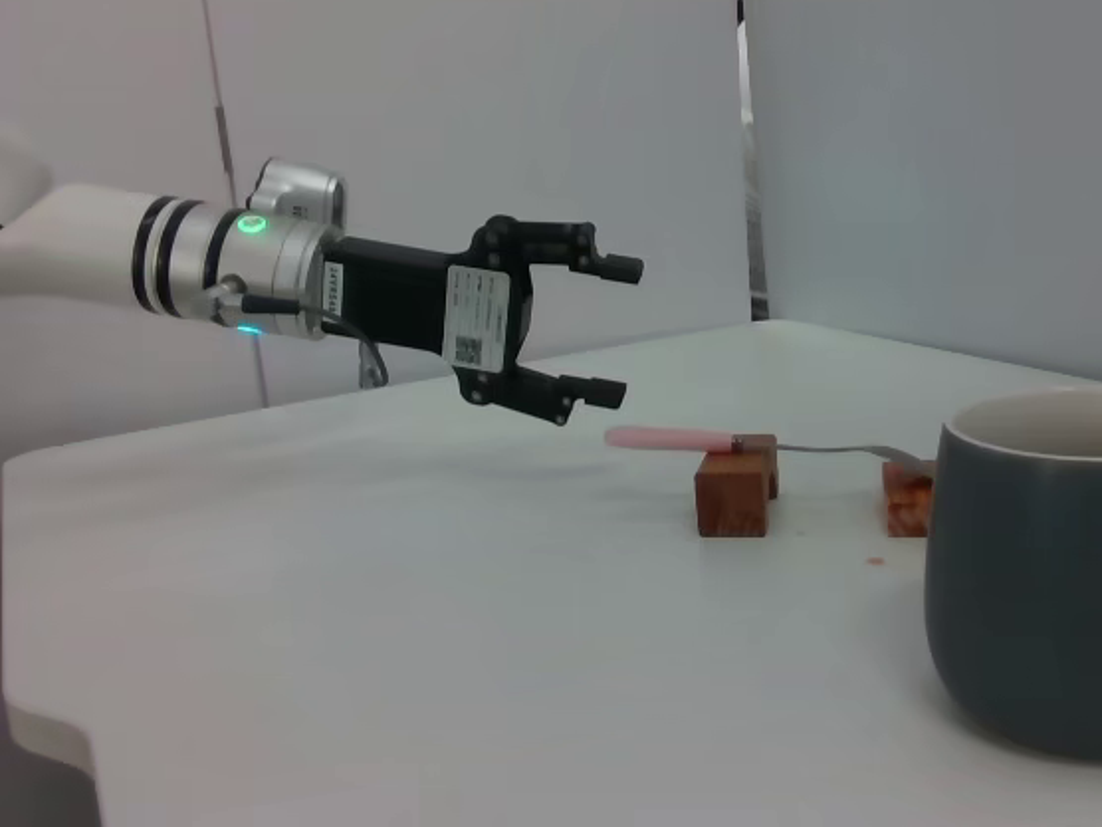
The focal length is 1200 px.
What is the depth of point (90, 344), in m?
0.812
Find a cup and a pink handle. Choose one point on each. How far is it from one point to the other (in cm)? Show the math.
Cup: at (1095, 599), depth ≈ 31.5 cm
Pink handle: at (637, 439), depth ≈ 58.2 cm
Difference across the image ≈ 12.3 cm
Depth difference = 58.2 − 31.5 = 26.7 cm
Total distance = √(difference across the image² + depth difference²) = √(12.3² + 26.7²) = 29.4 cm
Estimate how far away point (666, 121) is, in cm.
95.3
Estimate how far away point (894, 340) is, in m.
0.901
